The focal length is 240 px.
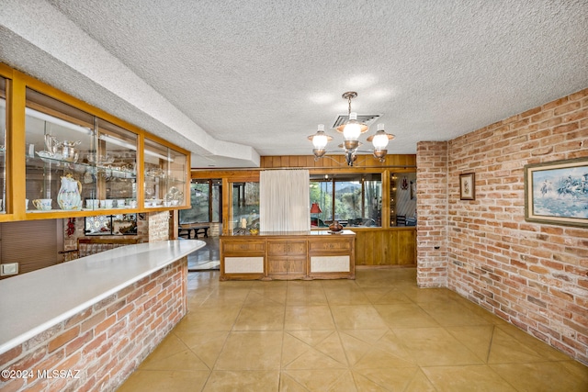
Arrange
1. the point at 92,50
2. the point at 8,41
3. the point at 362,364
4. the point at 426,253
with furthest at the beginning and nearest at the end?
1. the point at 426,253
2. the point at 362,364
3. the point at 92,50
4. the point at 8,41

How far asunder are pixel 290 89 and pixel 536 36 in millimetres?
1563

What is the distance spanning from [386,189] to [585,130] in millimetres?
3145

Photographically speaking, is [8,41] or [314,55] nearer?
[8,41]

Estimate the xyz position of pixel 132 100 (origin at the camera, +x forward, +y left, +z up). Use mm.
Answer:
(1779, 1183, 701)

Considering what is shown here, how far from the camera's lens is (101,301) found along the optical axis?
1.83 m

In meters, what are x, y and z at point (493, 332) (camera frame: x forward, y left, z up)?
(2.70, -2.22, -1.52)

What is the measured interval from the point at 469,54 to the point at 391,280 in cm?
386

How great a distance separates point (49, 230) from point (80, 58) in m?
2.43

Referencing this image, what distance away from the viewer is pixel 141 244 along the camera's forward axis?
110 inches

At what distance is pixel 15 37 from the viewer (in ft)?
3.43

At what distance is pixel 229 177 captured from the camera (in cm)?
534

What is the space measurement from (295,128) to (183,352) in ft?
9.22

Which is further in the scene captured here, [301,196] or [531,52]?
[301,196]

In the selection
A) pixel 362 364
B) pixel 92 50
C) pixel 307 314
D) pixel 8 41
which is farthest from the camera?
pixel 307 314

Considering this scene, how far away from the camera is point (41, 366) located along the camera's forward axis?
1.39 meters

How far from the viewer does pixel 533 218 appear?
260 centimetres

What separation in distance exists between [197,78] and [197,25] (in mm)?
623

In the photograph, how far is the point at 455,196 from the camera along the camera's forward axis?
385 cm

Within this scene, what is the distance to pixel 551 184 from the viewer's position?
244cm

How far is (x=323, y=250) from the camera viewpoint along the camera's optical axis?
4.56m

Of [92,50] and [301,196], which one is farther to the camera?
[301,196]

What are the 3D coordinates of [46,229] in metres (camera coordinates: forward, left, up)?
(2.74, 2.80, -0.37)
